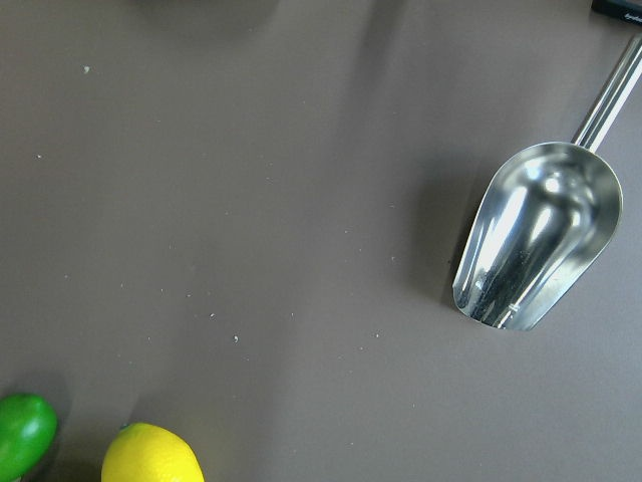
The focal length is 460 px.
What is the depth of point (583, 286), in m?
0.38
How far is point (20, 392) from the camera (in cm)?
37.5
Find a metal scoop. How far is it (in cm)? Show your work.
Position in the image: (537, 236)
Edges: (524, 149), (615, 230)
Apparent size = sqrt((615 - 524)**2 + (230 - 149)**2) = 122 px
Physical size ~ 8.9 cm
Distance from the camera = focal length * physical size / apparent size = 460 * 8.9 / 122 = 33.6 cm
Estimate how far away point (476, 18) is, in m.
0.39
